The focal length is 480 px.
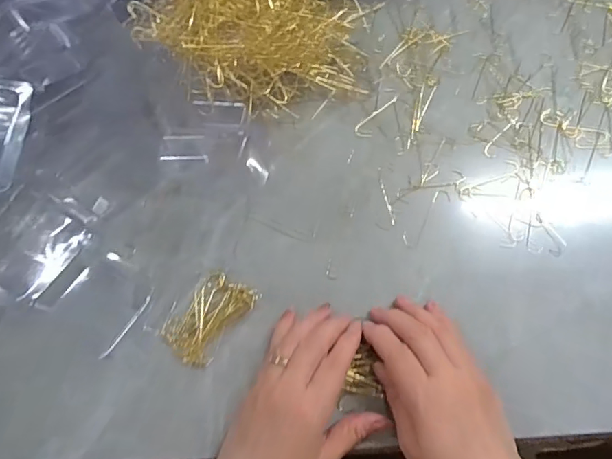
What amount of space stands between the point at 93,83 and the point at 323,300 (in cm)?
27.9

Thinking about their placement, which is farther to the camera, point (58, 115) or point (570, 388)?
point (58, 115)

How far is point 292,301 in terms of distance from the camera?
15.26 inches

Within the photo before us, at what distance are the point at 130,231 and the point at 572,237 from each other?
38.2 cm

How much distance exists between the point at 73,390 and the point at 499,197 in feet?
1.25

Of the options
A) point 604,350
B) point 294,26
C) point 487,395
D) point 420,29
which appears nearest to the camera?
point 487,395

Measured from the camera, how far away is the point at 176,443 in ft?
1.17

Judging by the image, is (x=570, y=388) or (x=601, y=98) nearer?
(x=570, y=388)

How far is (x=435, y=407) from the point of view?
0.31m

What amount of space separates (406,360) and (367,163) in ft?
0.62

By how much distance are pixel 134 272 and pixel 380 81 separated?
0.939 feet

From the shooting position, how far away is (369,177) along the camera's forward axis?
1.421 ft

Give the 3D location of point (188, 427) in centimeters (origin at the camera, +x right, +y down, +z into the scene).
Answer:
(-8.5, 14.5, 36.1)

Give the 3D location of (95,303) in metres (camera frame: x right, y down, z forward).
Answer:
(-0.169, 0.060, 0.406)

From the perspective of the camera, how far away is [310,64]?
0.45 meters

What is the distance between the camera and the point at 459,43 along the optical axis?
0.49 m

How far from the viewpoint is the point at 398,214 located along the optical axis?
41.6 centimetres

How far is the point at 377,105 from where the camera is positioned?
0.46 m

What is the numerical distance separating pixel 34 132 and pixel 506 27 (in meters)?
0.47

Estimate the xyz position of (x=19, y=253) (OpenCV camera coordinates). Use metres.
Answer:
(-0.240, 0.020, 0.427)

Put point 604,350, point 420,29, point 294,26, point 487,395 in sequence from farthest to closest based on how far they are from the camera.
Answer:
1. point 420,29
2. point 294,26
3. point 604,350
4. point 487,395

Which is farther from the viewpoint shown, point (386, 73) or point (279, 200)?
point (386, 73)

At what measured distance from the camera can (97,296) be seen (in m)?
0.41
